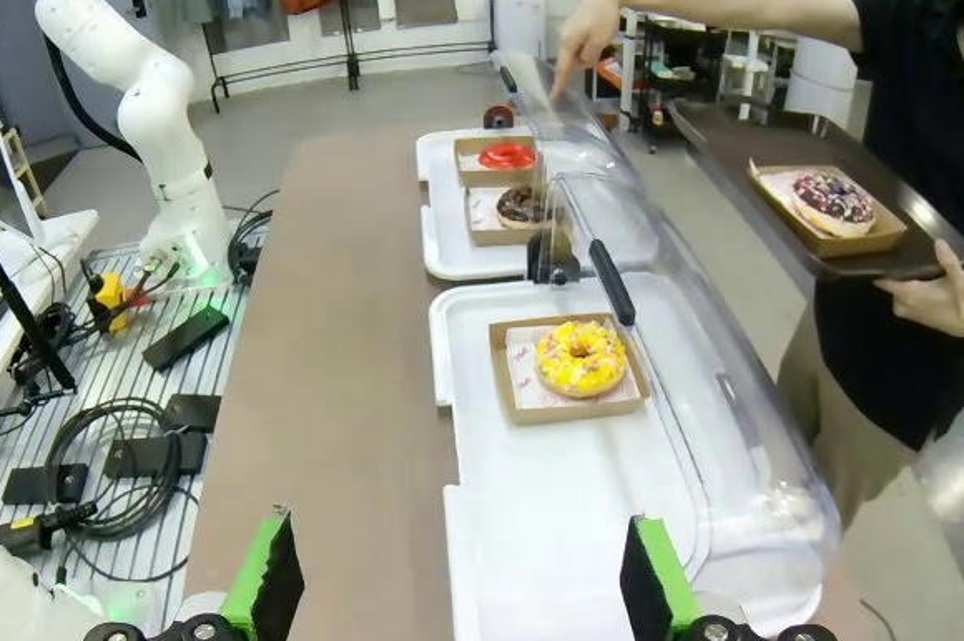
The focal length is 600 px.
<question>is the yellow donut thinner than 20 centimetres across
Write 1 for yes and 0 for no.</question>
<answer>1</answer>
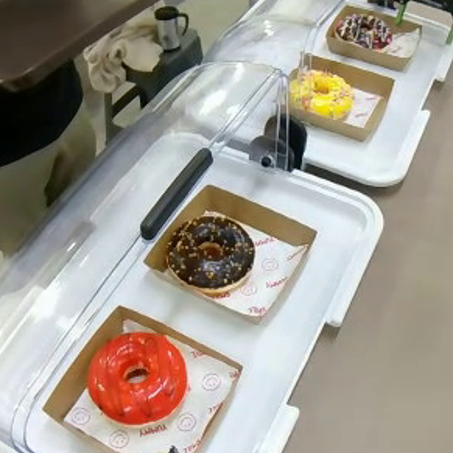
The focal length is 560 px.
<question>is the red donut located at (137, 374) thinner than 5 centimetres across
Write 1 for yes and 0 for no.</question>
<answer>0</answer>
